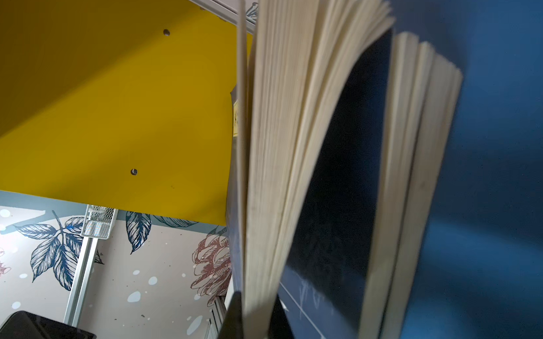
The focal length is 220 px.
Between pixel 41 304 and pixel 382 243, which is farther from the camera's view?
pixel 41 304

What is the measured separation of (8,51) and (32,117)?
0.05 meters

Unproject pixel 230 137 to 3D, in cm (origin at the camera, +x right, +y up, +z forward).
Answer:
(-4.6, 3.3, 24.4)

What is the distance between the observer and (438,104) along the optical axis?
0.295 feet

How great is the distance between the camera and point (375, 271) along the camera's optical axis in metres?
0.09

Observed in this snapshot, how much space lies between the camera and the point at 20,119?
165mm

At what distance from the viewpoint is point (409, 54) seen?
8.0 cm

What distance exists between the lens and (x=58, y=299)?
1.666 ft

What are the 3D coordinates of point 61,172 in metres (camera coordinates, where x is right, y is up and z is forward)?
(-0.183, -0.003, 0.179)

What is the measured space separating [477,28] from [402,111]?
2.00 inches

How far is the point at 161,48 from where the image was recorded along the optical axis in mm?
206

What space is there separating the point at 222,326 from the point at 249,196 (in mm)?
42

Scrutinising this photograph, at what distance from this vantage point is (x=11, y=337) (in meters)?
0.14

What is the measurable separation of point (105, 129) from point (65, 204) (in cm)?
47.2

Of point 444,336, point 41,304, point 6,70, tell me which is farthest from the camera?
point 41,304

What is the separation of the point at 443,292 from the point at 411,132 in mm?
58

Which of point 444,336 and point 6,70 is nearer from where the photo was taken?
point 444,336

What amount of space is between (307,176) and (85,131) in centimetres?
21.2

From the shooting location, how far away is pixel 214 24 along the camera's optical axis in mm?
225

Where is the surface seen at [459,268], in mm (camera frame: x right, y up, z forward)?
(69, -34, 86)

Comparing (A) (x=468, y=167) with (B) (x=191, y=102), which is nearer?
(A) (x=468, y=167)

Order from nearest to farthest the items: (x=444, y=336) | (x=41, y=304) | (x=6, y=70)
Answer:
(x=444, y=336) < (x=6, y=70) < (x=41, y=304)

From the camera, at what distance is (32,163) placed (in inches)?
6.69
